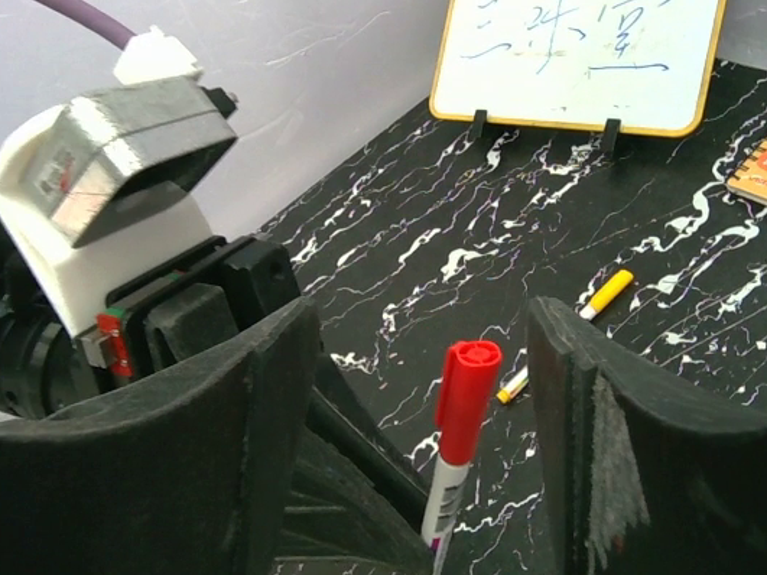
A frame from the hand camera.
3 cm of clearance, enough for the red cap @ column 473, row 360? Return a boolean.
true

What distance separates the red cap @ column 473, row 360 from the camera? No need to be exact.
15 cm

